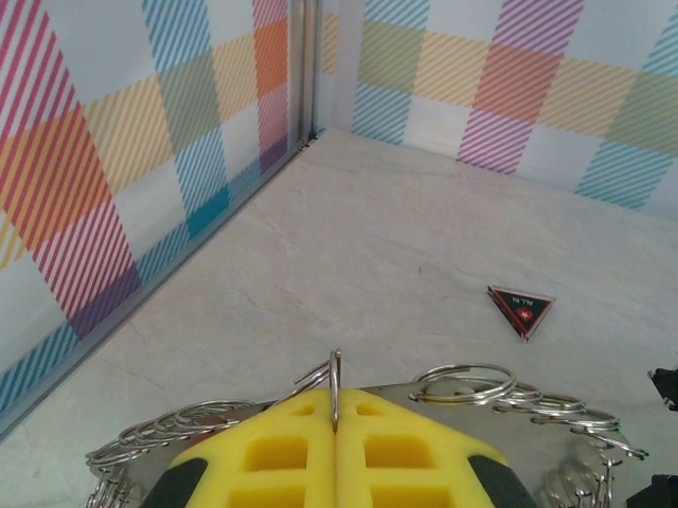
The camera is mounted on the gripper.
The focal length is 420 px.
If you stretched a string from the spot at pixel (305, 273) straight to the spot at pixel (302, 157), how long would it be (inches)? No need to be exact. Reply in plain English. Around 9 inches.
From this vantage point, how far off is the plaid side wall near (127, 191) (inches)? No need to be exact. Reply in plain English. It's roughly 16 inches from the lens.
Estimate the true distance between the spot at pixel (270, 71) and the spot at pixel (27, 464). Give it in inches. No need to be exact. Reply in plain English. Best guess: 20 inches.
